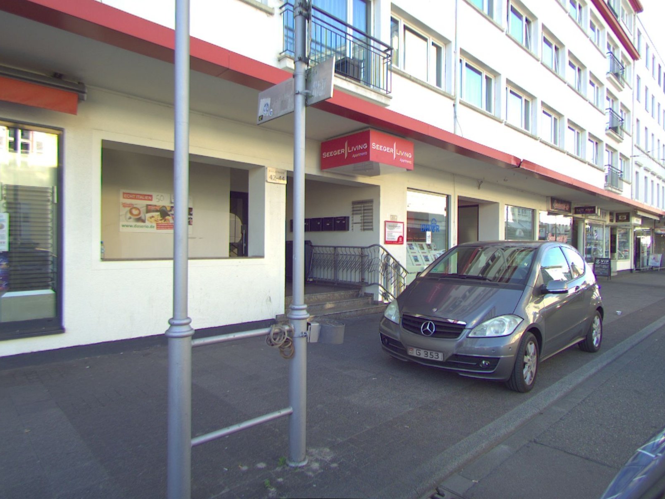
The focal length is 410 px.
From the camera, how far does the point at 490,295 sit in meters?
4.56

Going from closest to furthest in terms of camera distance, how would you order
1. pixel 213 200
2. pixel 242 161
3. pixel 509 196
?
pixel 242 161, pixel 509 196, pixel 213 200

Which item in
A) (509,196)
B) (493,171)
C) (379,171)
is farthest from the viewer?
(509,196)

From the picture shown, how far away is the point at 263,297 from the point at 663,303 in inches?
436

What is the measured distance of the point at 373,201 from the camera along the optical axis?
9.16 metres

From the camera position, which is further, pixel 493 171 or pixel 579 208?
pixel 579 208

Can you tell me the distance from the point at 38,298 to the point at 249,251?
10.4ft

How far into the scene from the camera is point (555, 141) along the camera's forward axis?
55.0 feet

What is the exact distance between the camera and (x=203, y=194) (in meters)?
8.29

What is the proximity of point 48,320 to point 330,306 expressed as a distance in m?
4.83

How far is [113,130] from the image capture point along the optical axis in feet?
17.3

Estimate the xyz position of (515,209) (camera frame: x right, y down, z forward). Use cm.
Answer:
(696, -148, 1598)

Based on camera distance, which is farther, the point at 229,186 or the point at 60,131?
the point at 229,186

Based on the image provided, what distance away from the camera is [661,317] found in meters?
9.20

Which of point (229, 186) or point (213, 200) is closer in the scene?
point (229, 186)

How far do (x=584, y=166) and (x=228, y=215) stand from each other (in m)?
17.2

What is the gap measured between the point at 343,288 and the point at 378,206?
1.94m

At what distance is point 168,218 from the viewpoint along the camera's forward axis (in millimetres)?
7755

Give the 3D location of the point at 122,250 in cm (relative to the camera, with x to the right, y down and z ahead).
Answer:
(-374, 2, 721)

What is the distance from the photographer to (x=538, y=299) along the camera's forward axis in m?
4.61

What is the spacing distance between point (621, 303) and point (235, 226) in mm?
10168

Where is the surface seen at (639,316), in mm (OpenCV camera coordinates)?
(6645, 1393, 9200)

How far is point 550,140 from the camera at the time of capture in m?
16.0
